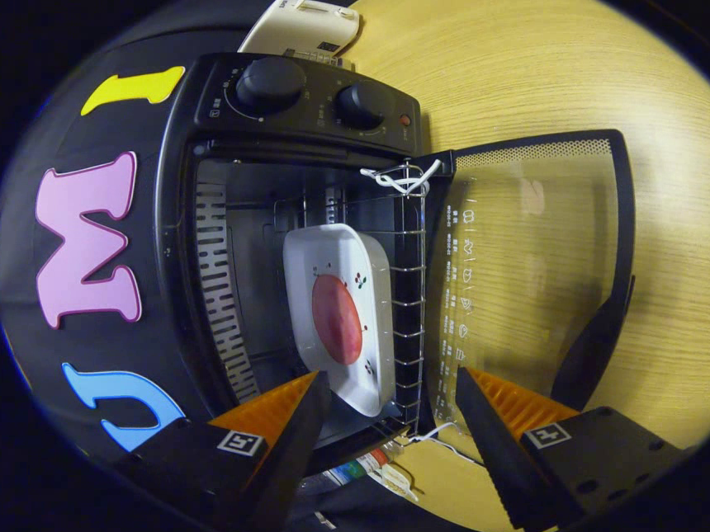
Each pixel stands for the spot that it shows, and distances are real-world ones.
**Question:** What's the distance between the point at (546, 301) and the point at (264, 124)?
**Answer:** Approx. 20.5 centimetres.

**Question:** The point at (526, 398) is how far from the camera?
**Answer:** Approx. 8.7 centimetres.

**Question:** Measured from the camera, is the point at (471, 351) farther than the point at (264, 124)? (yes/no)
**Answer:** Yes.

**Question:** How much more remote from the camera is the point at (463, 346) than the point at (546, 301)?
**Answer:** Approx. 4.8 centimetres.

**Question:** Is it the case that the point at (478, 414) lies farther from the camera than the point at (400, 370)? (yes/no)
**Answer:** No.

